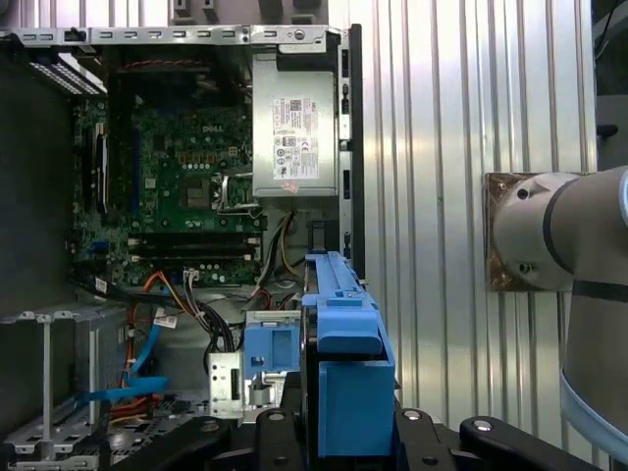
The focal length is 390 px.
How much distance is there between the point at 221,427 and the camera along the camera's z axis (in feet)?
0.351

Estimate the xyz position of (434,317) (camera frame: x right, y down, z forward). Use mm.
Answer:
(164, 104, 520)

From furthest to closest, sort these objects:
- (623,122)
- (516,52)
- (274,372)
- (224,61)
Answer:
(623,122), (516,52), (224,61), (274,372)

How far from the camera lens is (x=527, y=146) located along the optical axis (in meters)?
0.527

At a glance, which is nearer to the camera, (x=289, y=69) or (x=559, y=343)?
(x=289, y=69)

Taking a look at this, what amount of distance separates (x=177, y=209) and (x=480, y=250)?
0.404 metres

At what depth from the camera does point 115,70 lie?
0.369m

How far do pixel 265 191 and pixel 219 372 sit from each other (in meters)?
0.170

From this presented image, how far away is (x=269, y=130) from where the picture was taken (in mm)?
363

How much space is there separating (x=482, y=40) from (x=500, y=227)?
0.260m

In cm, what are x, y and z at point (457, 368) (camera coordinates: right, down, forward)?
(19.5, 17.2, 51.8)

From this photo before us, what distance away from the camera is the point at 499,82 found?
1.733 feet

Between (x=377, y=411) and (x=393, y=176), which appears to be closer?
(x=377, y=411)

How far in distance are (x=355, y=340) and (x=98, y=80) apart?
1.614 ft

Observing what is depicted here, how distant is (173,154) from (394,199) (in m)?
0.297

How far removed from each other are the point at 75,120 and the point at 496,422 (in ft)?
1.874

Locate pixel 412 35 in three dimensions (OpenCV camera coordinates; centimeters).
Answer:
(13.8, -27.9, 52.9)

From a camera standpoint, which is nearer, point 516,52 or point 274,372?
point 274,372

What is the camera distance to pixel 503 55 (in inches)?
20.85

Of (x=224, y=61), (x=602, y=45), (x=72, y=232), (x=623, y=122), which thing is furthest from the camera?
(x=602, y=45)

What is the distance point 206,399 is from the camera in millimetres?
497

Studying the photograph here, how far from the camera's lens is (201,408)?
18.58 inches

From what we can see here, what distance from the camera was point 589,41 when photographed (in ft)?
1.741
